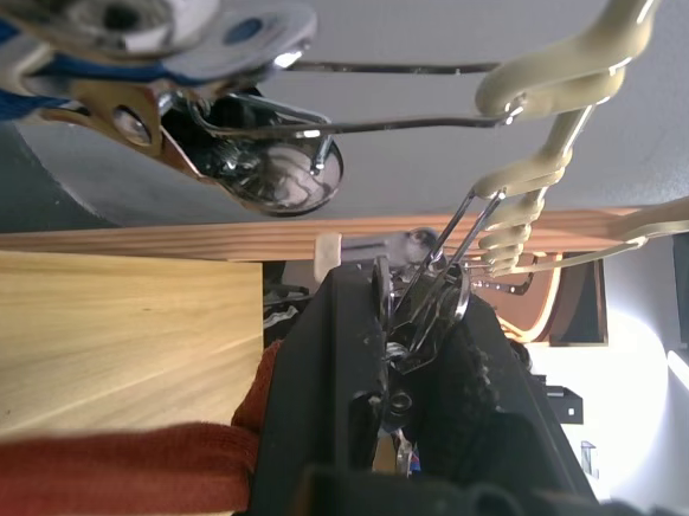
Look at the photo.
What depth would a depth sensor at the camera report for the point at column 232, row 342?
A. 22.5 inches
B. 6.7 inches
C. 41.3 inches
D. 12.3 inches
A
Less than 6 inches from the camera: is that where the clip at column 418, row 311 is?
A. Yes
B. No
A
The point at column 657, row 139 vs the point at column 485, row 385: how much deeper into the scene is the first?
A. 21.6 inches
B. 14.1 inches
B
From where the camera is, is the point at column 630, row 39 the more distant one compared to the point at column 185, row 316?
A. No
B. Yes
A
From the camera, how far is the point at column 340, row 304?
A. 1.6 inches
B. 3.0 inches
B
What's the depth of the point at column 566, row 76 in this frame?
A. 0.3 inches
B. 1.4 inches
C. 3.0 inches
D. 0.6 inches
C
